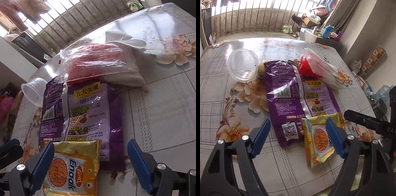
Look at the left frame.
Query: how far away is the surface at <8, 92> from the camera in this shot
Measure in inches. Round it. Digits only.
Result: 44
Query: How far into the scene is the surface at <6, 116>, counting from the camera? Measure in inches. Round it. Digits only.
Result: 40
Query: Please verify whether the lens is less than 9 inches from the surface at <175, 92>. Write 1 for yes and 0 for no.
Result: 1
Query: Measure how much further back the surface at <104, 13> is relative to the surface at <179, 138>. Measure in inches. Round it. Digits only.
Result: 69
